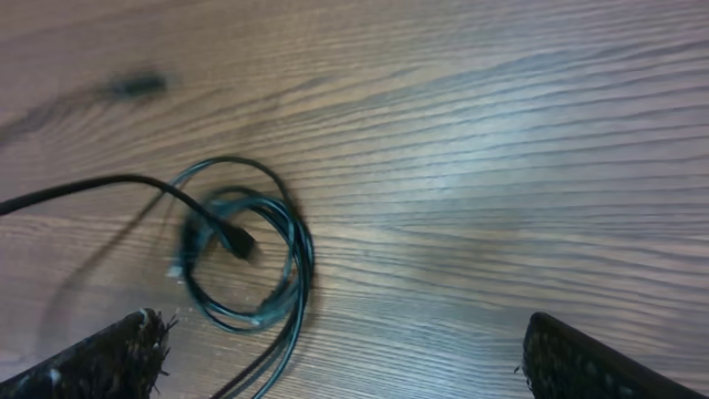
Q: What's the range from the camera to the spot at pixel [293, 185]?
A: It's about 300 mm away.
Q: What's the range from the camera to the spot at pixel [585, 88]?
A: It's about 231 mm away.
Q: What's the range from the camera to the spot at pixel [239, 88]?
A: It's about 317 mm away.
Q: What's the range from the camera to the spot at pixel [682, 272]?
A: It's about 214 mm away.
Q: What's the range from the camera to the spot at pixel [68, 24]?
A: It's about 389 mm away.
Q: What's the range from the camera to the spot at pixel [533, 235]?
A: It's about 241 mm away.
